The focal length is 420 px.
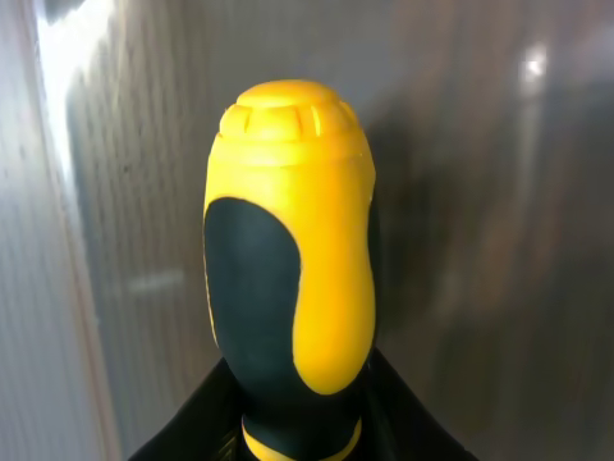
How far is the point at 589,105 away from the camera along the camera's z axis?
10.3 cm

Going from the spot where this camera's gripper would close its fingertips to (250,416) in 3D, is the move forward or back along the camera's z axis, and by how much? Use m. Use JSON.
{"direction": "back", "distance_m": 0.025}

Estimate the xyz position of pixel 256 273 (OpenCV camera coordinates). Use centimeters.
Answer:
(-0.7, 0.6, 6.0)

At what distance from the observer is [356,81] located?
0.10 metres

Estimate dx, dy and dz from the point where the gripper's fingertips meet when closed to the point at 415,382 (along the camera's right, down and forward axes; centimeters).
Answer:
(3.4, 1.0, 2.7)

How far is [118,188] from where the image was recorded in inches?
4.30

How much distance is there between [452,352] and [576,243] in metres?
0.04

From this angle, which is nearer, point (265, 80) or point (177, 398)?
point (265, 80)

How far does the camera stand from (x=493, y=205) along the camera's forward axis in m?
0.11

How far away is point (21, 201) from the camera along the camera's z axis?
0.11 metres

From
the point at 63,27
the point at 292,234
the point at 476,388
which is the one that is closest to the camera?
the point at 292,234

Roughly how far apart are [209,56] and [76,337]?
8.8 cm

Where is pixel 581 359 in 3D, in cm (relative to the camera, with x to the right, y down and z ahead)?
(7.8, 3.7, 12.0)

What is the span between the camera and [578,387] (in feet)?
0.40

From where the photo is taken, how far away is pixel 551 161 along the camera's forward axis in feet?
0.35

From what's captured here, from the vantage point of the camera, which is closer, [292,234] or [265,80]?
[292,234]

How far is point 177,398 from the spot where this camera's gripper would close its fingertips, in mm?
50

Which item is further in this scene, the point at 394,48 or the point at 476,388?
the point at 476,388

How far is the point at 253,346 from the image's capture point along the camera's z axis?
6.3cm

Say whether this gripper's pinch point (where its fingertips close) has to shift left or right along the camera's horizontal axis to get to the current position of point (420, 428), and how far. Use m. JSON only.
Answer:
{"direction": "right", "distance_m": 0.019}

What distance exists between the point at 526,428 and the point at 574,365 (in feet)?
0.08

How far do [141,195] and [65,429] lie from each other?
0.08 m

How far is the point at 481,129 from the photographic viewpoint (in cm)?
10.5

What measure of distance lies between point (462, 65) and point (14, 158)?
4.63 inches

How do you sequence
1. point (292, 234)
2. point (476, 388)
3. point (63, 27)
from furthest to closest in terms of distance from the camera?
point (476, 388), point (63, 27), point (292, 234)

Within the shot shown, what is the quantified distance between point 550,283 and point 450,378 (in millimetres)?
38

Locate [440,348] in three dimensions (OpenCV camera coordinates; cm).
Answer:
(3.8, 3.4, 12.0)
